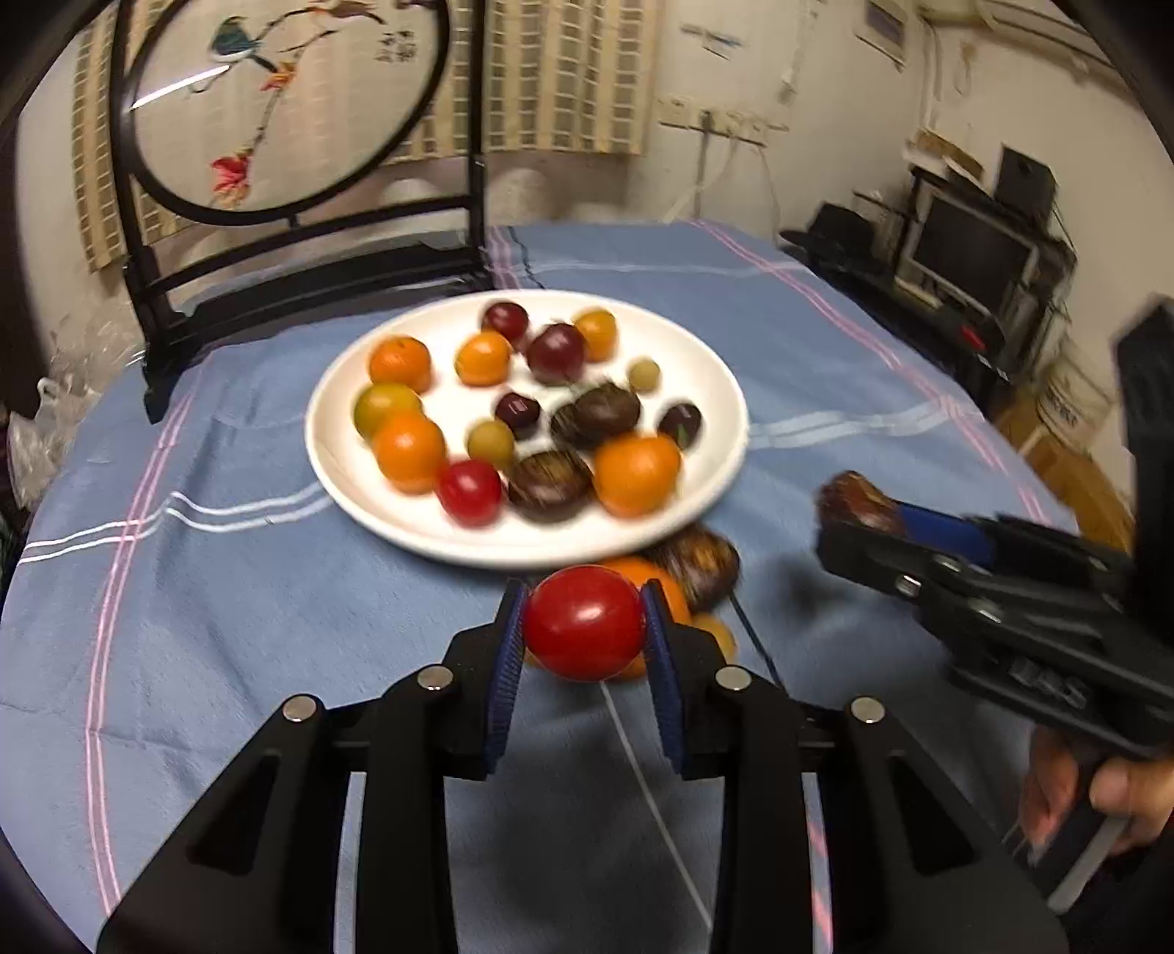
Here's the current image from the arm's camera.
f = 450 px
**Do you know how wide the dark wrinkled fruit at pixel (548, 481) is? A rough figure will do.**
0.04 m

**Which has the larger distance to the camera, the fruit plate at pixel (695, 376) or the dark wrinkled fruit at pixel (548, 481)?**
The fruit plate

